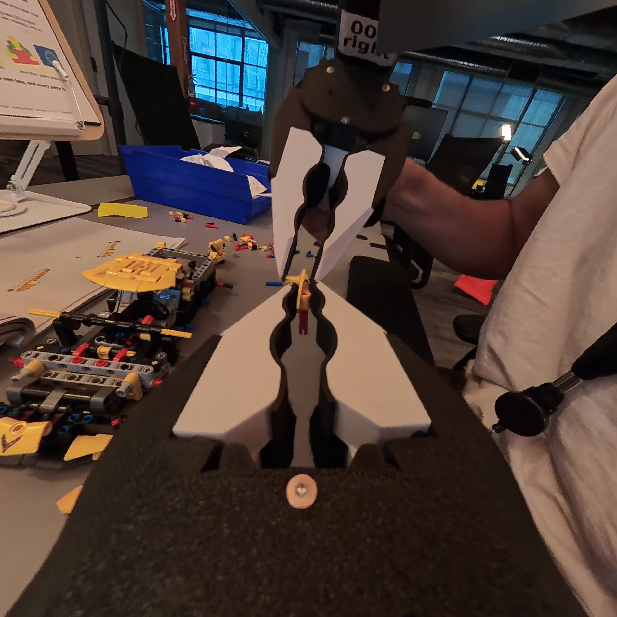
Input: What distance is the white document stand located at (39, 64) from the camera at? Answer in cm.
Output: The depth is 37.6cm.
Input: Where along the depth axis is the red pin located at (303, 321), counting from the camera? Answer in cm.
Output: I'd estimate 13.9cm.
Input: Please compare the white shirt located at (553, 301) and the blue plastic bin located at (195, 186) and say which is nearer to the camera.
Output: The white shirt is the nearer one.
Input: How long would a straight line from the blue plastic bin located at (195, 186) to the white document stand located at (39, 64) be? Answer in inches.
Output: Approximately 9.7in.
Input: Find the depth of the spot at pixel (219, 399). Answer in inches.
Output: Somewhere near 2.8in.
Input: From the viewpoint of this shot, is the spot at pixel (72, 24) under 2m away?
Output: nope
